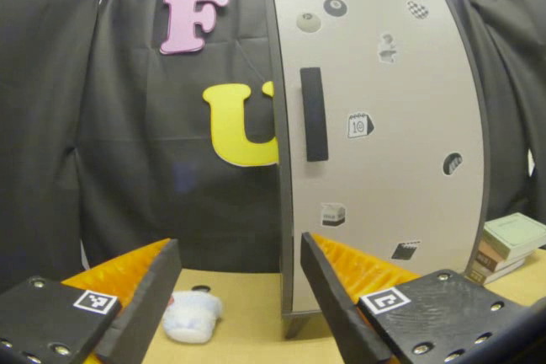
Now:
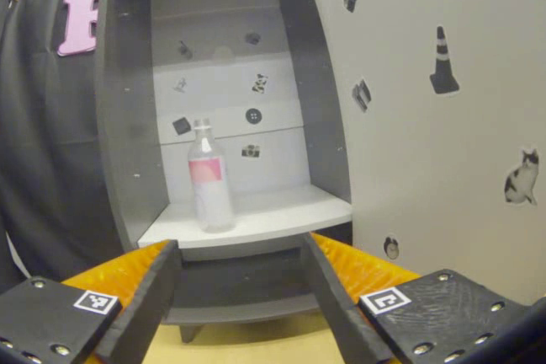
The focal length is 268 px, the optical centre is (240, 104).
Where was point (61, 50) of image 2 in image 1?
[164, 49]
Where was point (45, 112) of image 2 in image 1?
[146, 108]
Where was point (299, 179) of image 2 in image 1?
hidden
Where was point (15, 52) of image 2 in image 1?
[111, 47]
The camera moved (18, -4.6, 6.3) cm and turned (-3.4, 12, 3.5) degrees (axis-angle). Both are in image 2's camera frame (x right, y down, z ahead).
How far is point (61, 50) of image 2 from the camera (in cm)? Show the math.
Match in image 1: (164, 49)
Lens distortion: too large to triangulate
Depth ≈ 89.3 cm
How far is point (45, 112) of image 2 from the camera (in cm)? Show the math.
Match in image 1: (146, 108)
Lens distortion: too large to triangulate
Depth ≈ 82.9 cm
